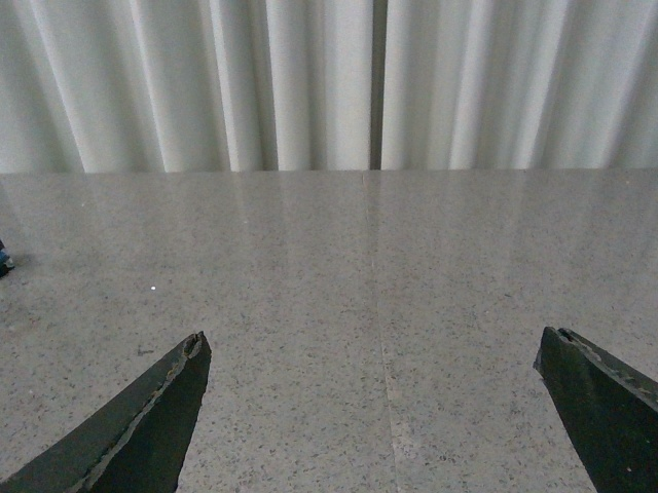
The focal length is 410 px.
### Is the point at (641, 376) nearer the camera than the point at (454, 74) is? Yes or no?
Yes.

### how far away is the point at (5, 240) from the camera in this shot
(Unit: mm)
485 millimetres.

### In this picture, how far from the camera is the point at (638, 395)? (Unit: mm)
72 millimetres.

